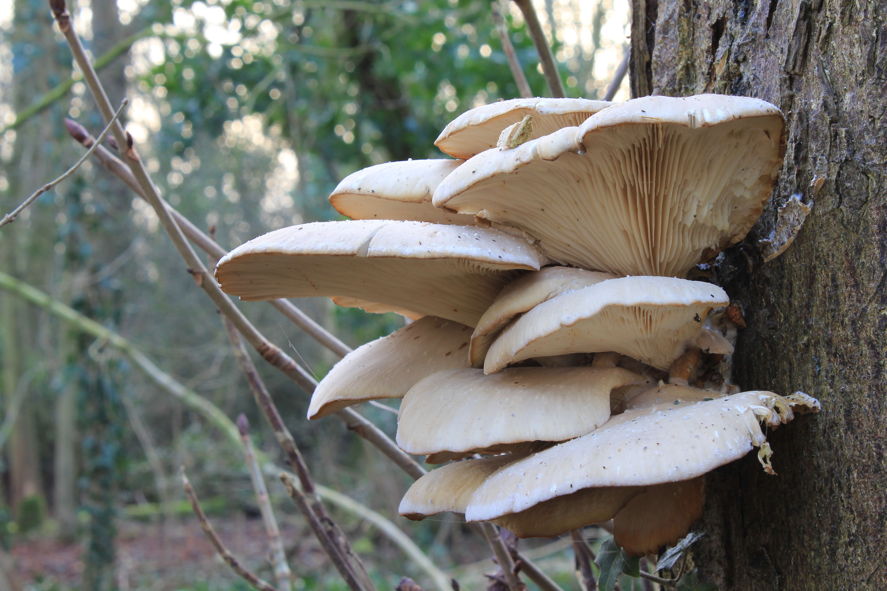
From the lens, the oyster mushroom cluster located at (549, 307) is about 229 millimetres away.
The camera sees the mushroom cap located at (632, 182) at a depth of 245 millimetres.
The distance from the camera to the spot at (809, 427) is 230 millimetres.
The spot at (792, 345) sits 242 millimetres from the camera.
Going straight from the spot at (813, 347) to the mushroom cap located at (632, 182) covers 78 millimetres.
The spot at (669, 109) appears at a camera distance of 209 millimetres.
The distance between the lens and the spot at (813, 347) is 234 millimetres.
